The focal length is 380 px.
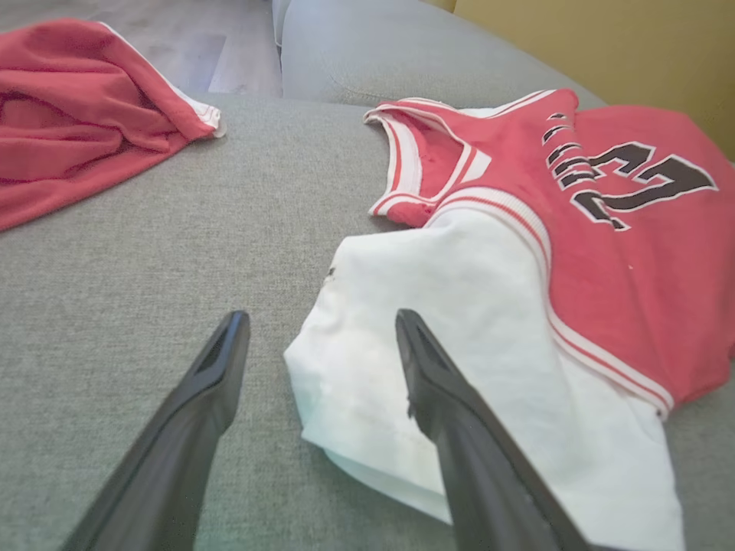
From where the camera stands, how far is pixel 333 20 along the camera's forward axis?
824 millimetres

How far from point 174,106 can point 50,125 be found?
6.8 centimetres

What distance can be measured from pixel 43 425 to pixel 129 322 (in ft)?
0.140

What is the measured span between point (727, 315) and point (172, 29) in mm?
2406

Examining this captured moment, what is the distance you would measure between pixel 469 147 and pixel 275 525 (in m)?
0.247

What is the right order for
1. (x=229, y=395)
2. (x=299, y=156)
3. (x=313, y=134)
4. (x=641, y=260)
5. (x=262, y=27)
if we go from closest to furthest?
(x=229, y=395)
(x=641, y=260)
(x=299, y=156)
(x=313, y=134)
(x=262, y=27)

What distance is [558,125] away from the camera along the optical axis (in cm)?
28.6

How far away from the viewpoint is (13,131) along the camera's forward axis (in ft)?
0.495

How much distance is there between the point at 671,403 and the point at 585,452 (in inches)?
1.91

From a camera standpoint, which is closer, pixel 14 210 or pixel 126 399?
pixel 126 399

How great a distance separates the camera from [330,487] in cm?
11.1

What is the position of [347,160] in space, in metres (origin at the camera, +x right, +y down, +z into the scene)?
(-0.013, -0.076, 0.251)

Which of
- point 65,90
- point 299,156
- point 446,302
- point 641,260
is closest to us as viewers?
point 446,302

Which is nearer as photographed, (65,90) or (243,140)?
(65,90)

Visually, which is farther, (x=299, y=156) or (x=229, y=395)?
(x=299, y=156)

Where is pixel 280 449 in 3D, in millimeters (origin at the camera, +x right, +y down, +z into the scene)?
(-27, 55, 114)

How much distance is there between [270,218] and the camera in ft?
0.614

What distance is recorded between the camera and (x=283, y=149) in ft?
0.802

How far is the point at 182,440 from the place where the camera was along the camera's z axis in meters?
0.065

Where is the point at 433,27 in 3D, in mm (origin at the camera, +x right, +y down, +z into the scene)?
(150, -572, 899)

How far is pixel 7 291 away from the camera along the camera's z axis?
0.125 metres

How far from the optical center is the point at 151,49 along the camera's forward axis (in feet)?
5.059

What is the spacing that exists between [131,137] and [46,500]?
7.01 inches
